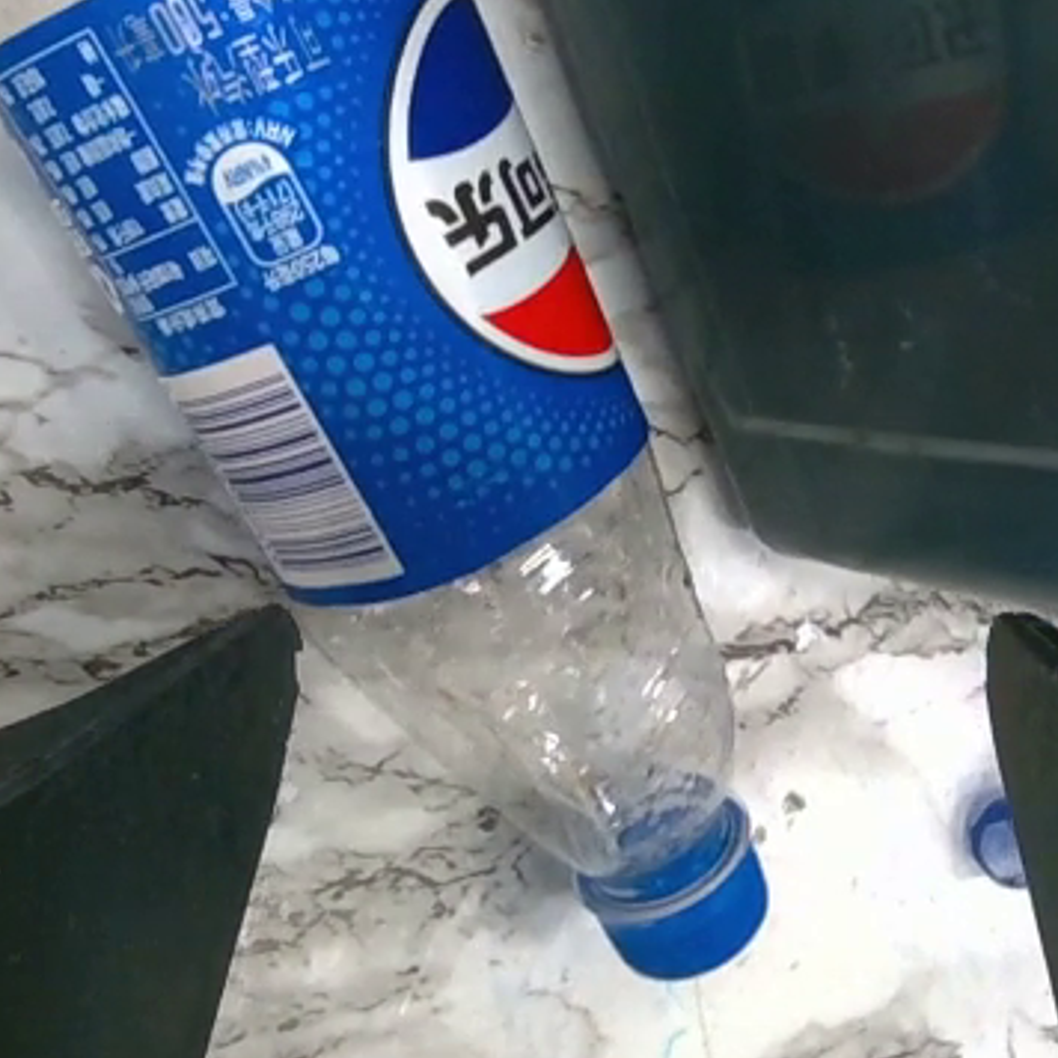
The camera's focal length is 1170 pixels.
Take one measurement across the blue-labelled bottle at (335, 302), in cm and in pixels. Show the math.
True size ~ 5.4 cm
Edge pixels: (180, 402), (543, 169)
Size in pixels = sqrt((543 - 180)**2 + (402 - 169)**2) = 431 px
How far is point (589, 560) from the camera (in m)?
0.160
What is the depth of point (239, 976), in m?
0.181
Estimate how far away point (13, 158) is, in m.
0.157
